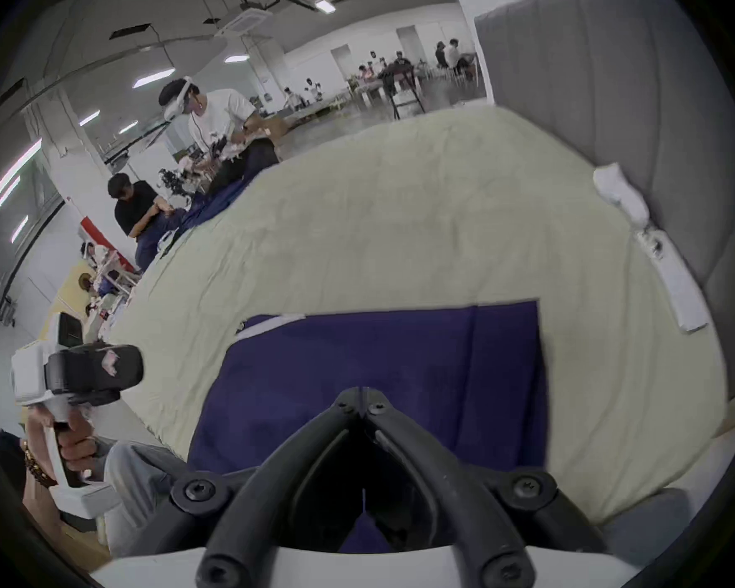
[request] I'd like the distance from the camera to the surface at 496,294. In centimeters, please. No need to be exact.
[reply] 23
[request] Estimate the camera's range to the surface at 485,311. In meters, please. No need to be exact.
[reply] 0.19
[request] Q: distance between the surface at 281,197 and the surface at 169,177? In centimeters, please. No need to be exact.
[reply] 421
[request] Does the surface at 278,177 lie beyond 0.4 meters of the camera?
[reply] yes
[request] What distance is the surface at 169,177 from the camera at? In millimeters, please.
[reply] 2804
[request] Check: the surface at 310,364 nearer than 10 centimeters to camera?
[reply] no
